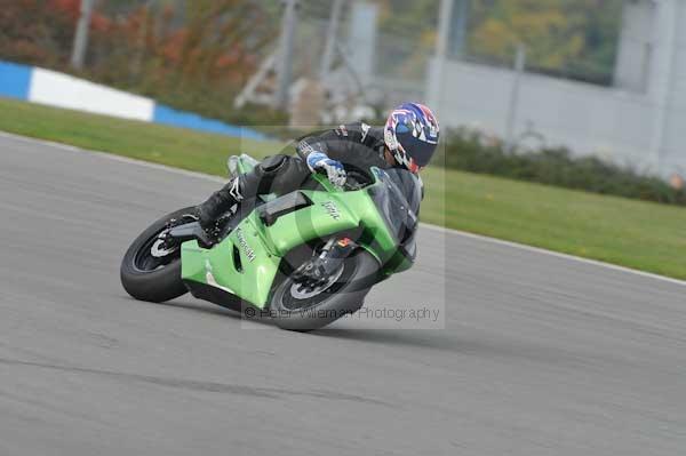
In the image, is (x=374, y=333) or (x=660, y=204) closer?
(x=374, y=333)

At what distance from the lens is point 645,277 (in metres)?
27.1

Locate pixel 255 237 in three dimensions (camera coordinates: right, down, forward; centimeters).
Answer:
(-49, 5, 1567)

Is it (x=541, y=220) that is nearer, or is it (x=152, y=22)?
(x=541, y=220)

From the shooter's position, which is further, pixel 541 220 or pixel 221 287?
pixel 541 220

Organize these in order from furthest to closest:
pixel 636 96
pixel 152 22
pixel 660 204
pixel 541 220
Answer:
pixel 152 22, pixel 636 96, pixel 660 204, pixel 541 220

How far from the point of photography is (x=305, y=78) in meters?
65.9

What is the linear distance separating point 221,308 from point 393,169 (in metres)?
1.98

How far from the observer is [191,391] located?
11820 millimetres

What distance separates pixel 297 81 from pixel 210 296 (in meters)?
51.9

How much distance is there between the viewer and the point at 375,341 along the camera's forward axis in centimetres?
1600

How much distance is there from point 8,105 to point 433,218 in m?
21.9

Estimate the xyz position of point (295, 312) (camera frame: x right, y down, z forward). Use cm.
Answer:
(-26, 46, 1520)

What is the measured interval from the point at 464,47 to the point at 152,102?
11.5 m

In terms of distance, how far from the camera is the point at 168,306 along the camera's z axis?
16266 millimetres

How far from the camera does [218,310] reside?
54.9 feet

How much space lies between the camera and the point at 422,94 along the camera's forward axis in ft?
216

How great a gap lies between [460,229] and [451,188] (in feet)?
35.0

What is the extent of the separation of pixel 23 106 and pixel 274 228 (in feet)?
96.7

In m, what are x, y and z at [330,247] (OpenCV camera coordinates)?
(-0.06, 0.10, 15.05)

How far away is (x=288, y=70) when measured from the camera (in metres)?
61.0

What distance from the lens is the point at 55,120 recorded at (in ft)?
135

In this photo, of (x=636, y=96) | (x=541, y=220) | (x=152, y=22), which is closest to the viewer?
(x=541, y=220)
